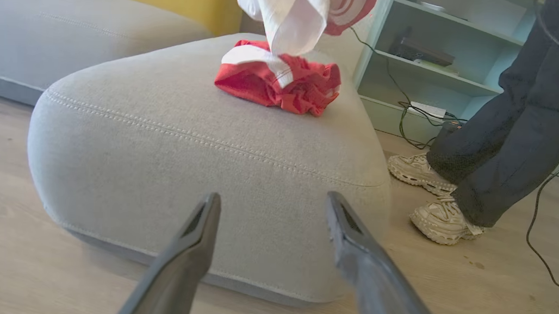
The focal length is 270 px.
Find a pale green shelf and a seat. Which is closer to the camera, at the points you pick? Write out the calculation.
Pale green shelf: pixel (435, 44), depth ≈ 150.7 cm
Seat: pixel (179, 158), depth ≈ 36.3 cm
Comparison: 36.3 < 150.7
Closer: seat
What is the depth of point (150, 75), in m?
0.428
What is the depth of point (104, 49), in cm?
68.6
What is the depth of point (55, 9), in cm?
70.3
